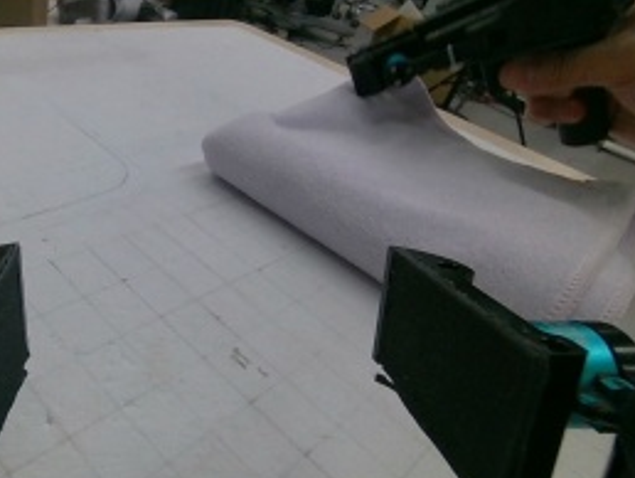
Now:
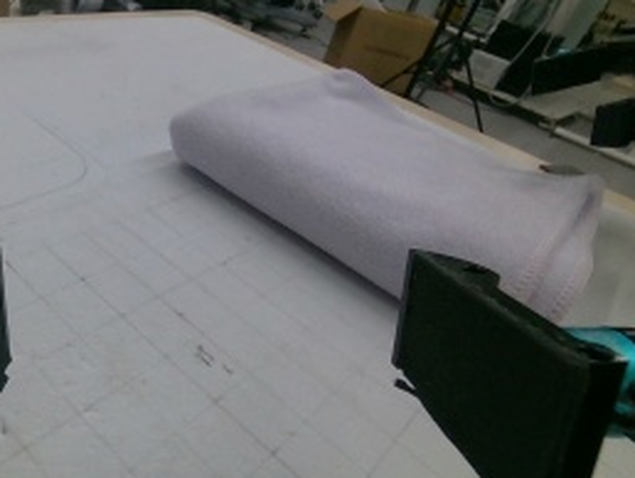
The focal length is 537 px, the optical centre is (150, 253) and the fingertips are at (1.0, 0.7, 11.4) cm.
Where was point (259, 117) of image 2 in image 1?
[291, 129]
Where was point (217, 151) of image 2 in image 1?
[248, 165]
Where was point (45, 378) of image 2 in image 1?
[88, 373]
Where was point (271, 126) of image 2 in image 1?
[303, 138]
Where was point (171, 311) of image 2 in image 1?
[208, 314]
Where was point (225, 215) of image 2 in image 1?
[259, 224]
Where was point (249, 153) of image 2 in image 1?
[284, 165]
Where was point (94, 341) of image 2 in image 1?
[134, 340]
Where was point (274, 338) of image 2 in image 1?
[308, 344]
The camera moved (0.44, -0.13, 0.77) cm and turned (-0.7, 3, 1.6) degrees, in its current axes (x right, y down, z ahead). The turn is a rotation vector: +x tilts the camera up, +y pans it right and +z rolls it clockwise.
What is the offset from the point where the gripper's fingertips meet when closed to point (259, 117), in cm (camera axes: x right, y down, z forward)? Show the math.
Match in image 1: (291, 129)
Lens distortion: small
Without the rotation = (291, 129) rotated by (0.7, -3, -1.6) degrees = (258, 120)
Parallax in y = 120 - 117 = 3 px, too small to triangulate
Depth by eye ≈ 28.4 cm
Right of the camera = (x - centre x) * depth / focal length = (259 - 150) * 28.4 / 537 = 5.8 cm
Down from the camera = (y - centre y) * depth / focal length = (117 - 253) * 28.4 / 537 = -7.2 cm
From the fingertips = (right, down, depth) - fingertips = (5.8, -7.2, 28.4) - (1.0, 0.7, 11.4) = (4.8, -7.9, 17.0) cm
Would closing now pinch that exact spot? no
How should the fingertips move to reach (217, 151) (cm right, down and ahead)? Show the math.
Match in image 1: (248, 165)
Lens distortion: small
Without the rotation = (248, 165) rotated by (0.7, -3, -1.6) degrees = (217, 157)
Parallax in y = 157 - 151 = 6 px, too small to triangulate
Depth by eye ≈ 27.2 cm
Right of the camera = (x - centre x) * depth / focal length = (217 - 150) * 27.2 / 537 = 3.4 cm
Down from the camera = (y - centre y) * depth / focal length = (151 - 253) * 27.2 / 537 = -5.2 cm
From the fingertips = (right, down, depth) - fingertips = (3.4, -5.2, 27.2) - (1.0, 0.7, 11.4) = (2.4, -5.9, 15.8) cm
Would closing now pinch that exact spot? no
